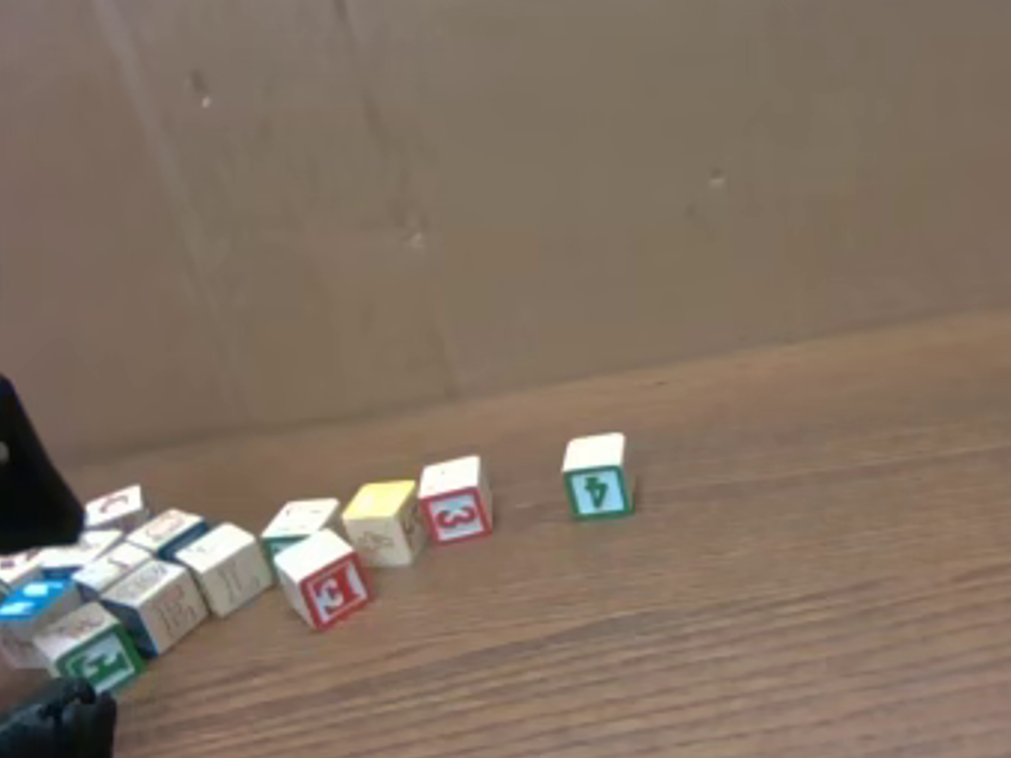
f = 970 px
The red-lettered cube near column 320, row 571 measures 33 mm across.
From the lens, the green-faced cube near column 597, row 487 is about 477 mm away.
